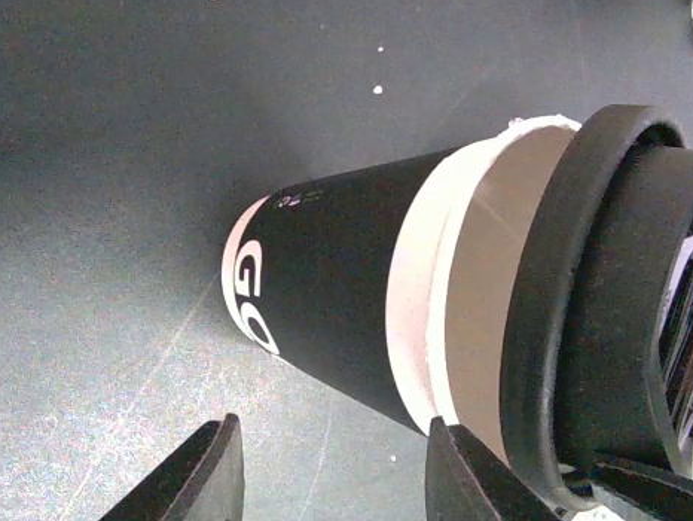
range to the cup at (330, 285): 145 mm
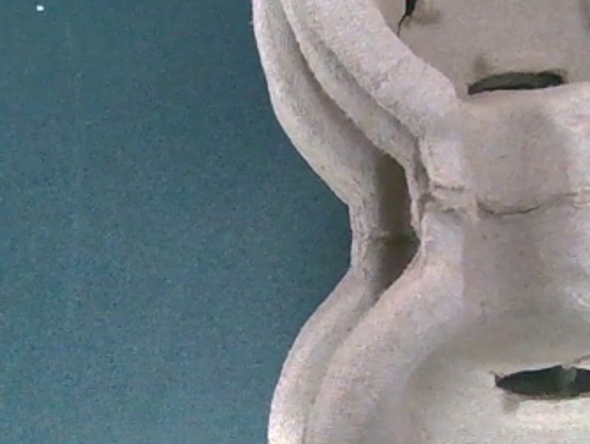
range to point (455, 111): 91 mm
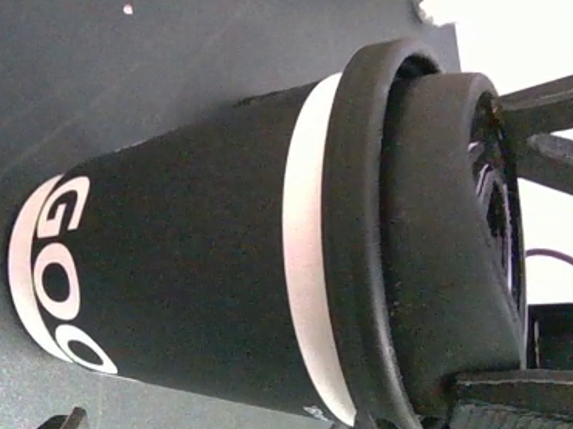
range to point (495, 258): 103 mm
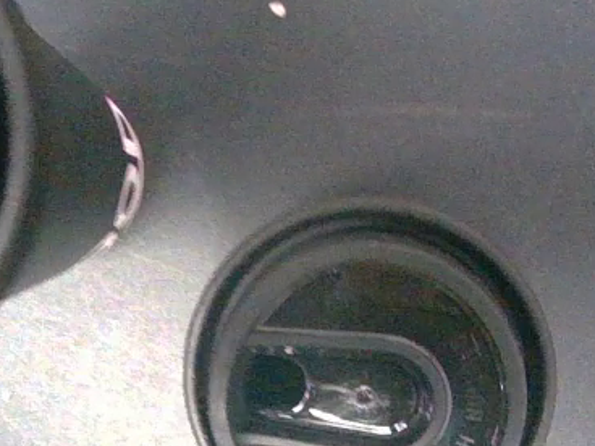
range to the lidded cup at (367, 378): 139 mm
